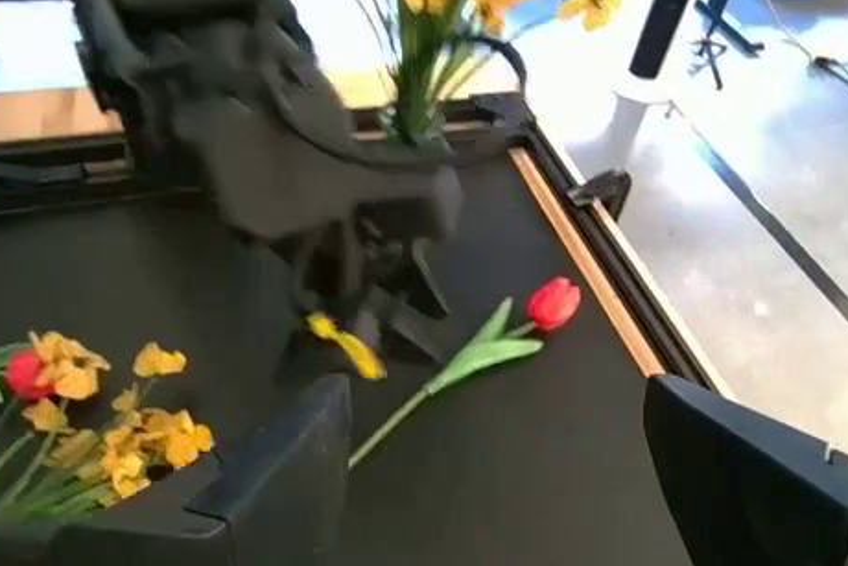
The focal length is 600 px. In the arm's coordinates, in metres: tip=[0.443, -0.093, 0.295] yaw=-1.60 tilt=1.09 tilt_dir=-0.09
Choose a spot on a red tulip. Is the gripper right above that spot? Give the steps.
Red tulip: pixel (553, 303)
Spot straight below the gripper: below the image
Error right in the image ≈ 0.099 m
Error up in the image ≈ 0.266 m
Image right, in the arm's axes = (cos(yaw), sin(yaw)) = (cos(-1.60), sin(-1.60)) = (-0.029, -1.000)
Image up, in the arm's axes = (-sin(yaw), cos(yaw)) = (1.000, -0.029)
Move = error right × image right + error up × image up = 0.099 × (-0.029, -1.000) + 0.266 × (1.000, -0.029) = (0.263, -0.107) m
Goal = tip + move = (0.443, -0.093) + (0.263, -0.107) = (0.706, -0.200) m
Length of the move = √(0.263² + (-0.107)²) = 0.284 m
Lined up (within 0.02 m)? 0.284 ≥ 0.02, so no
